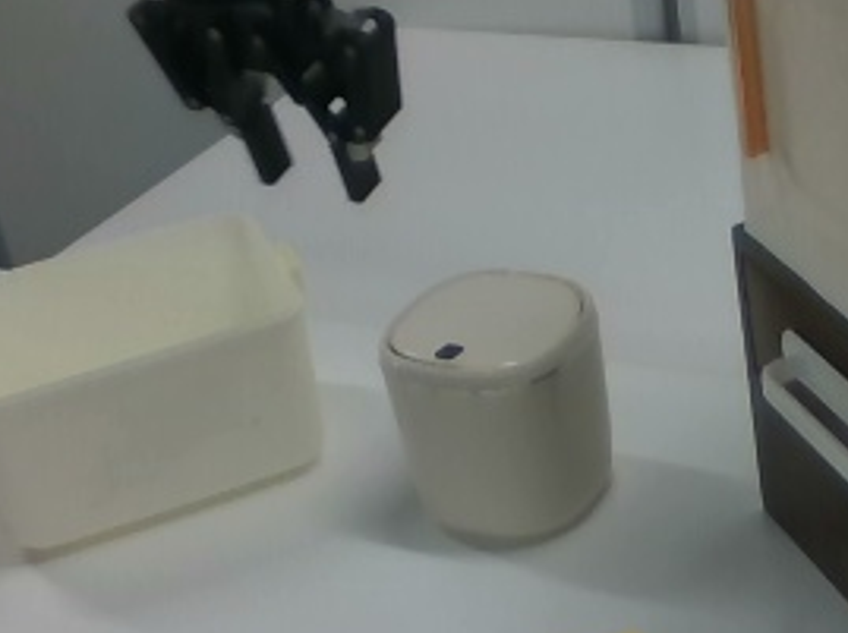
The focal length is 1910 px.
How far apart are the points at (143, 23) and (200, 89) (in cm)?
4.2
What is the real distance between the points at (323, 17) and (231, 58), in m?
0.06
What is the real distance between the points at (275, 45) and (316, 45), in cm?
1.9
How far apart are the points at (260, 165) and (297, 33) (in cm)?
10.4
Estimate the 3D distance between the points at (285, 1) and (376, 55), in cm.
4.7
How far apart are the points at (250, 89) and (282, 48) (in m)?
0.07
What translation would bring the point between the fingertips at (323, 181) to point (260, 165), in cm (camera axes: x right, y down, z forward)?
-3.1, -0.7, -0.3
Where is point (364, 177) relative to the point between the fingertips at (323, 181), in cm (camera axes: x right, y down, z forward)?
2.4, 0.3, -3.0
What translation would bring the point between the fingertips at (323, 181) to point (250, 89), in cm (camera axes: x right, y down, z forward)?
-3.4, -4.3, -1.4
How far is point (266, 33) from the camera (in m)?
0.87
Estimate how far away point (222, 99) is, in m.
0.93
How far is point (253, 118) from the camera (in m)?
0.95
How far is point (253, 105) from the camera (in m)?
0.95
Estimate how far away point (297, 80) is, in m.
0.89
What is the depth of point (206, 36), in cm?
88.9
